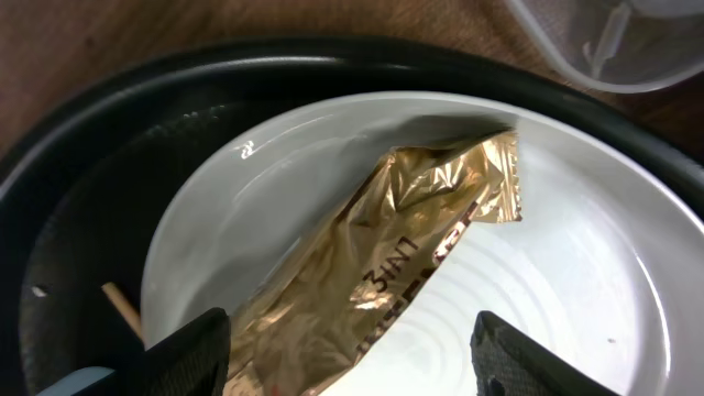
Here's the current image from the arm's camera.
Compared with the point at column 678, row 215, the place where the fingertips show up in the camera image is lower.
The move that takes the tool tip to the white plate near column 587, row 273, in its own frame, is 74 mm right, 4 mm up and 19 mm forward.
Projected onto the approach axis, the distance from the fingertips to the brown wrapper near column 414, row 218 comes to 17 mm.
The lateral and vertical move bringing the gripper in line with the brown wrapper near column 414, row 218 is 18 mm right and 24 mm up.
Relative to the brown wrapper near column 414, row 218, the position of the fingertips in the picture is lower.
